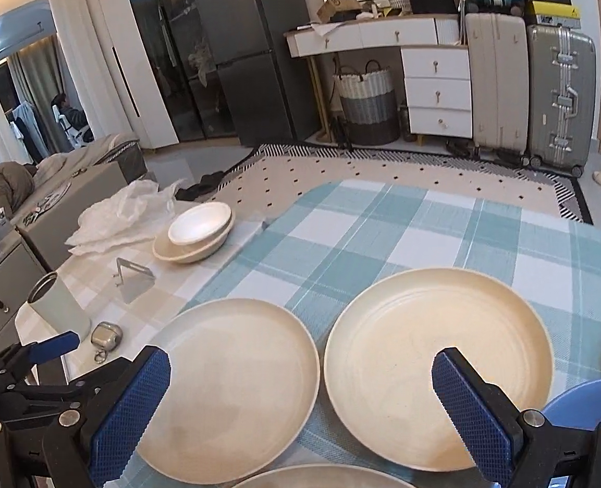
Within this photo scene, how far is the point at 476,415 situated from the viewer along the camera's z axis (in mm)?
68

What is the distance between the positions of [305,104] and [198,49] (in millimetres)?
993

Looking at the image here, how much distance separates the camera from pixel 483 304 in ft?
0.917

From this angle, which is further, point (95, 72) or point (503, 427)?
point (95, 72)

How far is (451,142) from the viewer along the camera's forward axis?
5.264 ft

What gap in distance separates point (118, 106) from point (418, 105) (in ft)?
9.607

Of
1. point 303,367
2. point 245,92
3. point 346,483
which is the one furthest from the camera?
point 245,92

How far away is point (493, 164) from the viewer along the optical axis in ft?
4.671

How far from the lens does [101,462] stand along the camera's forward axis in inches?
2.06

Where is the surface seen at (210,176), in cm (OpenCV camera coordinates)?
(-56.8, -43.1, 194.8)

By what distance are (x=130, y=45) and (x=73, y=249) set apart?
258.1cm

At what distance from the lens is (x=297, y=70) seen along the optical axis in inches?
74.36

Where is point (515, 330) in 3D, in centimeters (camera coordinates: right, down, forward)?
(20.5, 8.0, 24.5)

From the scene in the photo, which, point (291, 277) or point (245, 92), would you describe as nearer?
point (291, 277)

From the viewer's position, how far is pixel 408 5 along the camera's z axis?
4.301 ft

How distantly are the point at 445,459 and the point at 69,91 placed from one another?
15.404 ft

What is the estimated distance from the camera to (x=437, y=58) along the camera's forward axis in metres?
1.327

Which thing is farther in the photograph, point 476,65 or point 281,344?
point 476,65

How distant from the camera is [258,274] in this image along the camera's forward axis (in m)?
0.401

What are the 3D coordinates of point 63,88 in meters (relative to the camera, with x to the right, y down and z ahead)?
(-3.127, -2.115, 2.982)

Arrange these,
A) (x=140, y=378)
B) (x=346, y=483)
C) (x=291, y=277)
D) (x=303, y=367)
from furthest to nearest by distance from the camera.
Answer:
(x=291, y=277) > (x=303, y=367) > (x=346, y=483) > (x=140, y=378)

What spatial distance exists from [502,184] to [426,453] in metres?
1.459

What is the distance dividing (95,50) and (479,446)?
3700mm
